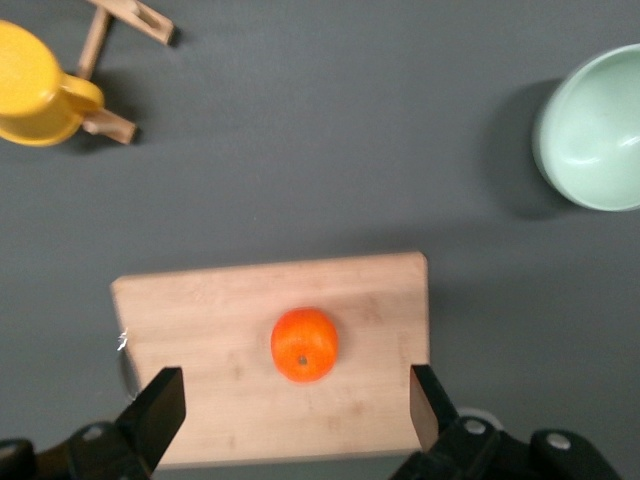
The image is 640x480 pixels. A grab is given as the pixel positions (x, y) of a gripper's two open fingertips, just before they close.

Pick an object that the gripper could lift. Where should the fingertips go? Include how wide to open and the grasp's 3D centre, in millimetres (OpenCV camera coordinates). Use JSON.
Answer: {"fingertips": [[262, 335], [346, 348]], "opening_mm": 88, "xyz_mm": [-19, 100, 395]}

